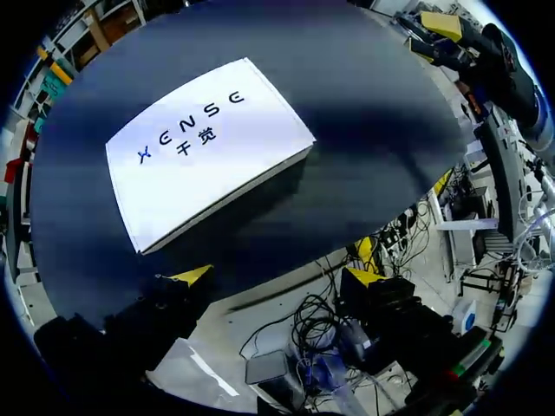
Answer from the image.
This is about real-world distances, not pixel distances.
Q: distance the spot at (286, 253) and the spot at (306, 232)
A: about 0.030 m
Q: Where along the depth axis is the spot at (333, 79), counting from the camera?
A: about 0.216 m
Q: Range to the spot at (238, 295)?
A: about 0.791 m
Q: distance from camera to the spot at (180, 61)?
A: about 0.197 m
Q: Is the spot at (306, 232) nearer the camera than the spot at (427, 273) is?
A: yes
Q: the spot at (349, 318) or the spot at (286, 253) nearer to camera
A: the spot at (286, 253)
